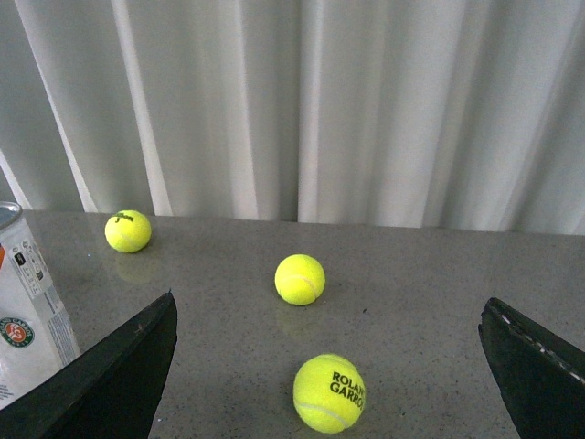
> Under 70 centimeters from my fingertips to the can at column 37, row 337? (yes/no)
Yes.
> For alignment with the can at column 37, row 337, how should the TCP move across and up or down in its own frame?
Left: 21.1 centimeters / down: 15.3 centimeters.
